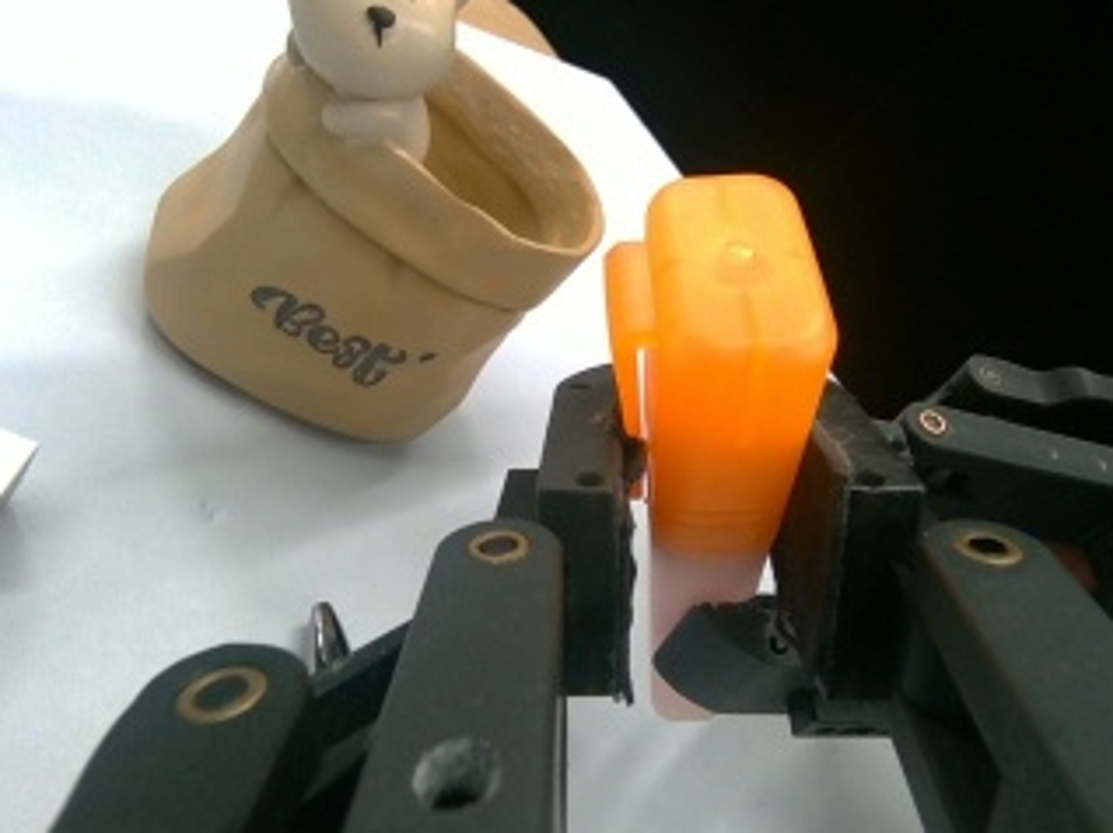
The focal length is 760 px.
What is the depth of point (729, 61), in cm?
111.6
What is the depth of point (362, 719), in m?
0.066
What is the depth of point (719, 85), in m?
1.133
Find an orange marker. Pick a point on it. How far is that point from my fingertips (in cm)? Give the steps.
Where the fingertips would meet: pixel (683, 433), depth ≈ 11.2 cm
Orange marker: pixel (715, 292), depth ≈ 7.6 cm
Ahead = object depth − fingertip depth = 7.6 − 11.2 = -3.6 cm
Right of the fingertips ≈ 0.0 cm
Down from the fingertips ≈ -1.5 cm
Total distance = √(ahead² + right² + down²) = √((-3.6)² + 0.0² + (-1.5)²) = 3.9 cm
